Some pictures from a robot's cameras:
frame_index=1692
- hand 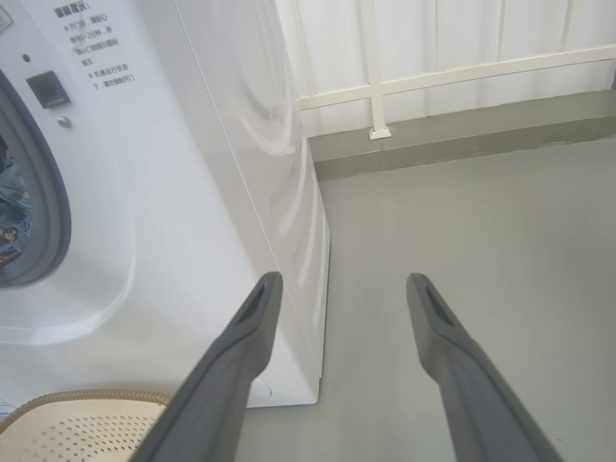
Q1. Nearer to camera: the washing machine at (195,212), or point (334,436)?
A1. The washing machine at (195,212).

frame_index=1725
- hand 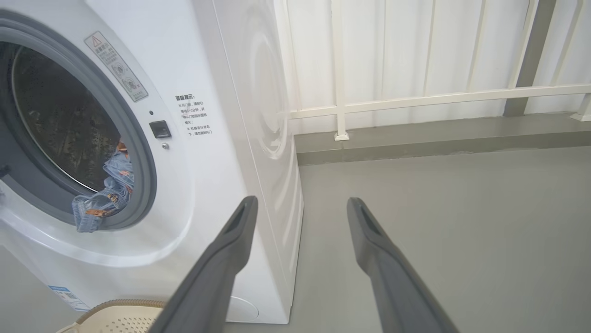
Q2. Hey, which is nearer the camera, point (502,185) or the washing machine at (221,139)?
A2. The washing machine at (221,139).

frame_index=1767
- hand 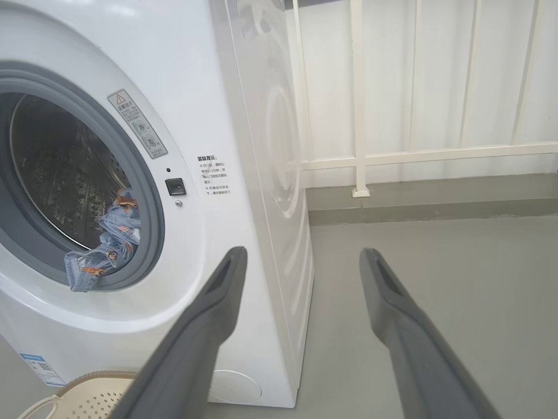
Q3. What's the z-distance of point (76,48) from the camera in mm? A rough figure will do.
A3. 322 mm.

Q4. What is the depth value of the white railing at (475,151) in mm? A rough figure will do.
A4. 1075 mm.

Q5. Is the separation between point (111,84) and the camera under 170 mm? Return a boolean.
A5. False

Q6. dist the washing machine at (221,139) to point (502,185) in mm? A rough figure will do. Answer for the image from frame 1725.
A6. 943 mm.

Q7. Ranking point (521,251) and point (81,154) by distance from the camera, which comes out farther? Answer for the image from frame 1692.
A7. Point (521,251).

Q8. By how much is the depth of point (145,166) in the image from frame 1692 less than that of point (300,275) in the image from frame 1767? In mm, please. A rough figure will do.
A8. 399 mm.

